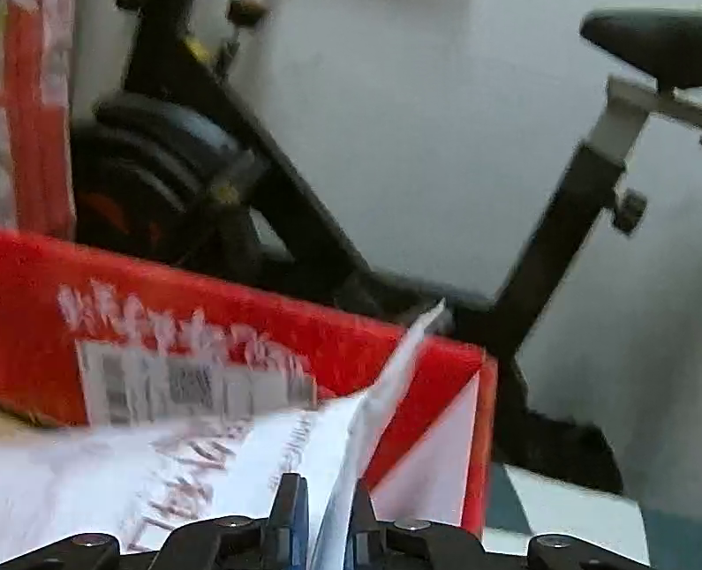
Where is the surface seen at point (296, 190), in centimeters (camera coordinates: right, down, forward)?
(-7.1, -12.5, 86.0)

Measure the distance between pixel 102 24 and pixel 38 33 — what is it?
0.321 meters

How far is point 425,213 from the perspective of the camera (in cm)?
110.0

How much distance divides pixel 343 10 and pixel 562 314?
63.1 centimetres

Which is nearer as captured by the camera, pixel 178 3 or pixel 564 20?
pixel 178 3

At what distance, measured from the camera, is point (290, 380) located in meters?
0.301

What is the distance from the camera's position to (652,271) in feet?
3.358

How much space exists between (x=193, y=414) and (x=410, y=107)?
82.8cm

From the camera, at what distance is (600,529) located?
0.375 meters

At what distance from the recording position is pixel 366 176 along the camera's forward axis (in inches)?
43.66

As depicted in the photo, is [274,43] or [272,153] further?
[274,43]

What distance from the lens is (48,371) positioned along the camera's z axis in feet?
1.097

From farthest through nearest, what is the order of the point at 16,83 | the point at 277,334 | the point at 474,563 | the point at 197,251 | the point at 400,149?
the point at 400,149 > the point at 197,251 > the point at 16,83 > the point at 277,334 > the point at 474,563

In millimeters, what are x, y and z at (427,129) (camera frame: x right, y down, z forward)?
(125, -254, 1051)

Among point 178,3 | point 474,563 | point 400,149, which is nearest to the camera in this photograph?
point 474,563

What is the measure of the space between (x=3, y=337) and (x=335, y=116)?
0.835m

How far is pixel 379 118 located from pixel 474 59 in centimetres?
18.7

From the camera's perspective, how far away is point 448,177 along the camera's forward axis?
1068 millimetres

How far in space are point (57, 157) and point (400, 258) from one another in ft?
1.959

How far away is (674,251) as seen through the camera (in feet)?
3.283

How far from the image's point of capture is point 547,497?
401 millimetres

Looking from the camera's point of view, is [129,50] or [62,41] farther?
[129,50]

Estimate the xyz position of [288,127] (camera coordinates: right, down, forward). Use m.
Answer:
(-0.107, -0.275, 1.122)
